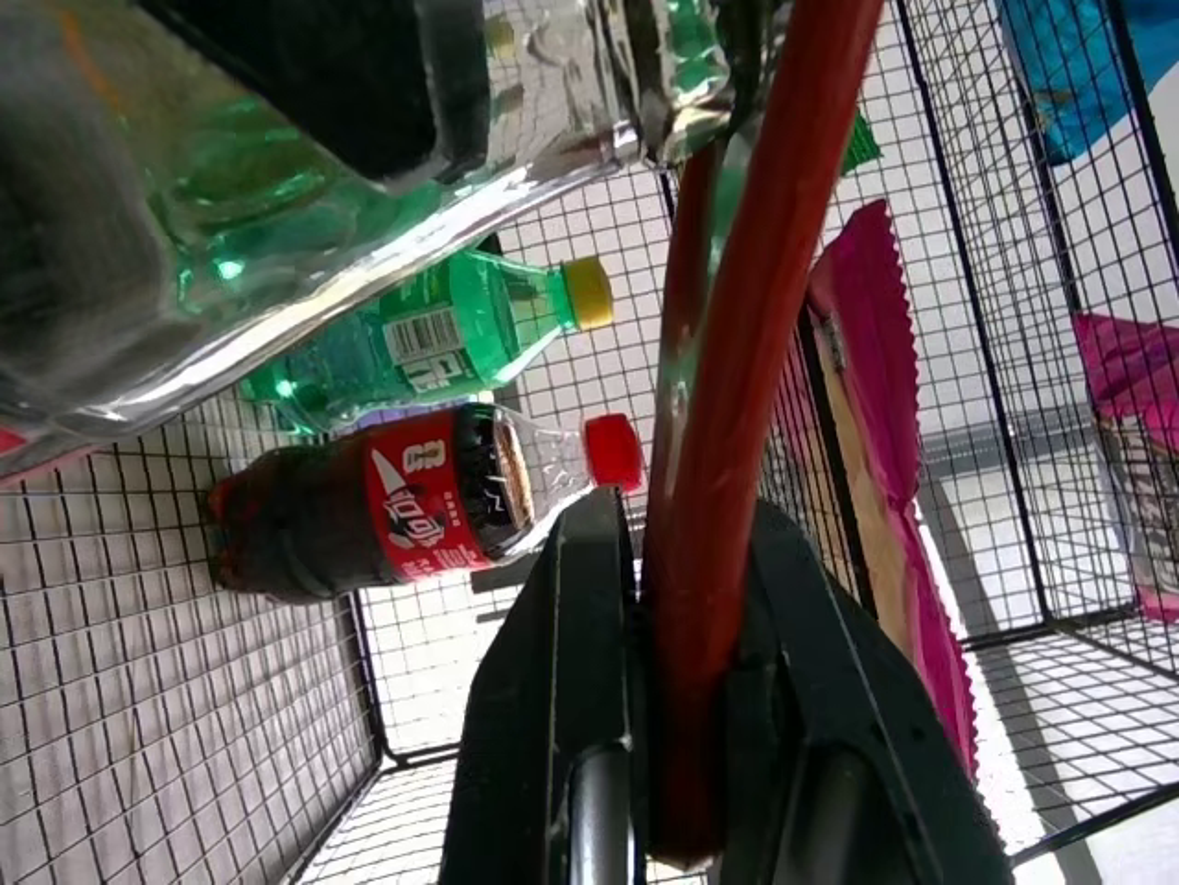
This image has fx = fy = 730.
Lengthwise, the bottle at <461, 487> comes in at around 148 mm.
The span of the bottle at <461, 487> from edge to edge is 54 mm.
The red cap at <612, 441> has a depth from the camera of 249 mm.
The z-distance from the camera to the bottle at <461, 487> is 238 mm.
